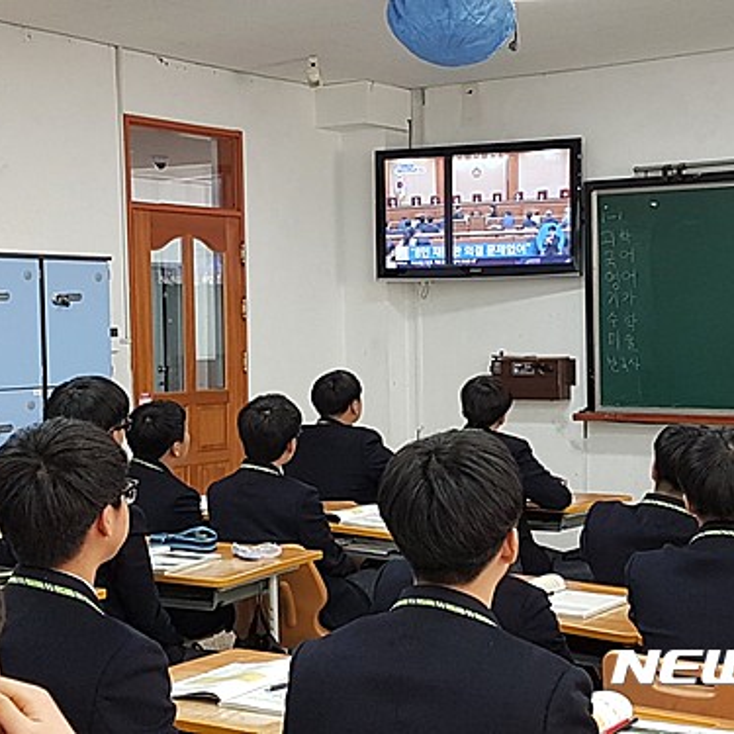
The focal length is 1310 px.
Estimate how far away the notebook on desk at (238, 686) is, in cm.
283.8
